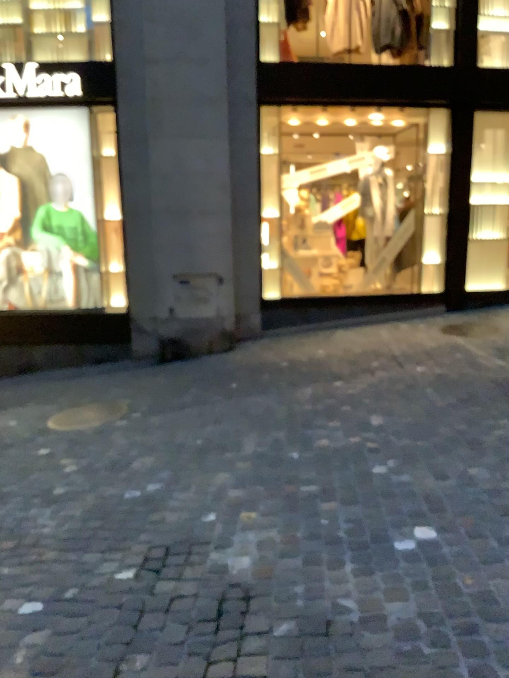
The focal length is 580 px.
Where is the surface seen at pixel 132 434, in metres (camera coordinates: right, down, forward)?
(-0.94, 0.80, 4.48)

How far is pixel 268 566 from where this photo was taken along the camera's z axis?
7.91 feet

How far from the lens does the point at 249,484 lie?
3.27 m

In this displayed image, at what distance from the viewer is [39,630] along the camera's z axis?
7.13ft

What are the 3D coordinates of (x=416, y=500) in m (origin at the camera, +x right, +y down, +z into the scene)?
(0.80, 0.83, 2.82)

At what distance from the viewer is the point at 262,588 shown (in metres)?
2.27

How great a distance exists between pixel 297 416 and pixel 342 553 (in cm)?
203

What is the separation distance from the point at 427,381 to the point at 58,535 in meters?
3.18

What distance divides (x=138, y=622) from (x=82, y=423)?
3.01 m

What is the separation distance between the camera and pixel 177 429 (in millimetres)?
4473

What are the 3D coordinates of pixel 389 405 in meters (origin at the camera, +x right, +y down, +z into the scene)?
(1.04, 0.56, 4.39)

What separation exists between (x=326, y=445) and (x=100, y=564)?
5.51 feet

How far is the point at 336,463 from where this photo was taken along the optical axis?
3.43m

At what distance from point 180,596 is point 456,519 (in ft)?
4.12

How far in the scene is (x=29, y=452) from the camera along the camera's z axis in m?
4.33

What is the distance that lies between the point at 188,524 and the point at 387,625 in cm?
119

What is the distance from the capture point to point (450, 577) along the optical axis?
2182mm

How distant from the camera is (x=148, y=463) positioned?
3.80 meters
